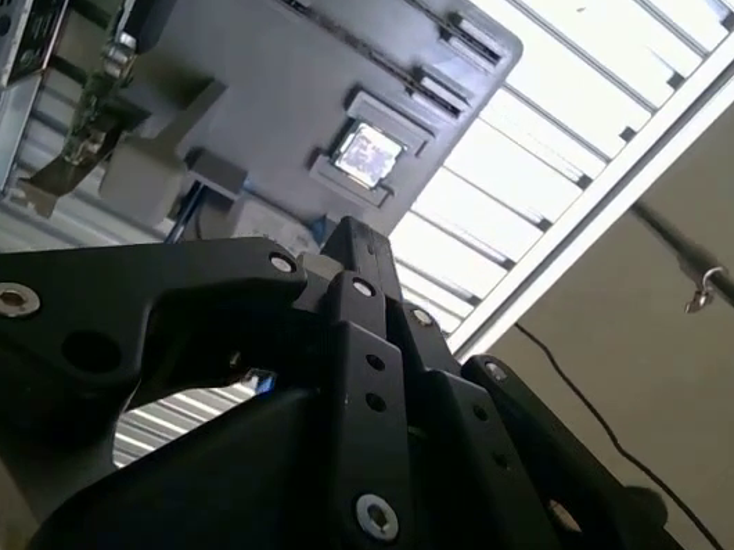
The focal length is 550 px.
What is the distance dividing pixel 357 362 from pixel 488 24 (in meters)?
0.286

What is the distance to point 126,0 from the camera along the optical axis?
23.9 cm

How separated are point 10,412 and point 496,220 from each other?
1.191 feet

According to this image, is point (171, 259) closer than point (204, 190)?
Yes

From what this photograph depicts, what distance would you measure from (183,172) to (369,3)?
0.159 metres

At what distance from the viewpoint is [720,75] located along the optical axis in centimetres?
35.1

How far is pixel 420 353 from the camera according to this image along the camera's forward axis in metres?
0.109

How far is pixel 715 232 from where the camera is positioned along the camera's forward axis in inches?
31.69

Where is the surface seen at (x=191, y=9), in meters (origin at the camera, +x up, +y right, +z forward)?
(0.153, -0.101, 0.306)

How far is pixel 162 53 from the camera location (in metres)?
0.319

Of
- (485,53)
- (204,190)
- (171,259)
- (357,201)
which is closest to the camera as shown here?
(171,259)

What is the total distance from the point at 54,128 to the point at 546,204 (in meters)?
0.338

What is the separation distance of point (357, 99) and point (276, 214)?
0.092m

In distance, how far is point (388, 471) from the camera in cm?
7.1

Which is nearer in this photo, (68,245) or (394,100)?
(394,100)

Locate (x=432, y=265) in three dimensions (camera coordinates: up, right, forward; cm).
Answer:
(0.7, 4.9, 41.5)

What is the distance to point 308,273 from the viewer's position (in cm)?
12.3

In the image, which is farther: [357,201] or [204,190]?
[357,201]

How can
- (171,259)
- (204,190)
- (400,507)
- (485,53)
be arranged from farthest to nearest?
(204,190) → (485,53) → (171,259) → (400,507)

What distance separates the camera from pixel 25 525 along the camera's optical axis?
5.9 centimetres

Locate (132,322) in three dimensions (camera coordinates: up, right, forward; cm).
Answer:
(-0.7, -3.3, 7.6)

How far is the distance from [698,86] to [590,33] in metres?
0.081

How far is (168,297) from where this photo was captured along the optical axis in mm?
86
